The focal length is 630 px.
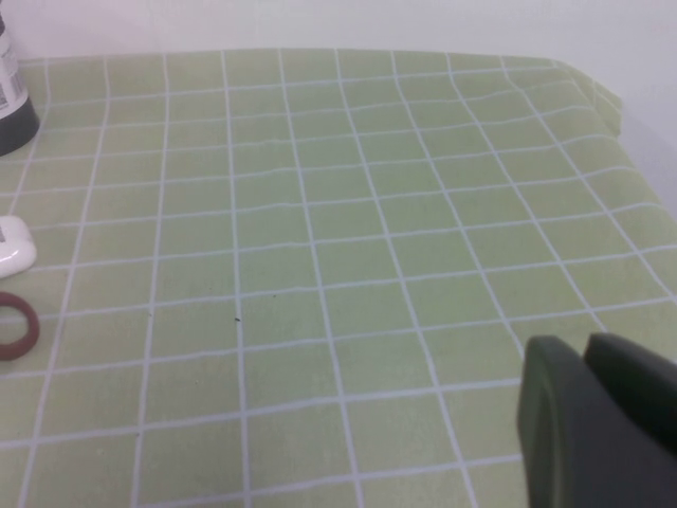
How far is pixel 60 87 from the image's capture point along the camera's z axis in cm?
57.3

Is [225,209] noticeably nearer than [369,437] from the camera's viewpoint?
No

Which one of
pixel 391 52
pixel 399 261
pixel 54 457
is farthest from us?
pixel 391 52

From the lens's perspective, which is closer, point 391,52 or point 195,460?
point 195,460

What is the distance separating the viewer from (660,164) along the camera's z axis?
2.413 ft

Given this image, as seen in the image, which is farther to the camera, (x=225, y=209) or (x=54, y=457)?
(x=225, y=209)

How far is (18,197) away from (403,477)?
34.5 centimetres

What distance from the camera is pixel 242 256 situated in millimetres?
437

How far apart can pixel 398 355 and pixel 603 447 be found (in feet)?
0.988

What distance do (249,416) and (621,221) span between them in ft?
1.032

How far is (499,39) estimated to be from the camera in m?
0.622

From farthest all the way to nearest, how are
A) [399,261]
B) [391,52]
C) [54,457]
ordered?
[391,52]
[399,261]
[54,457]

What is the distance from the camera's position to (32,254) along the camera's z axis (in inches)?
16.36

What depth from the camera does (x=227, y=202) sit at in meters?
0.483

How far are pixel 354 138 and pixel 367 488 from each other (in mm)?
322

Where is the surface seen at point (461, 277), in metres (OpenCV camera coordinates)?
(0.090, 0.011, 0.431)

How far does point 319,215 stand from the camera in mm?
475

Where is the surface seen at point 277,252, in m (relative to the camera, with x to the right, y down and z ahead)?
(-0.036, -0.006, 0.443)

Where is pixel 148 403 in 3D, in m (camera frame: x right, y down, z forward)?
(-0.096, 0.076, 0.341)

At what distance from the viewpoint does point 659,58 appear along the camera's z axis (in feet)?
2.128

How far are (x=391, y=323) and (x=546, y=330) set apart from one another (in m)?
0.096

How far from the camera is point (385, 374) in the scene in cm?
36.5

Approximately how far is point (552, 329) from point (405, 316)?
0.091m
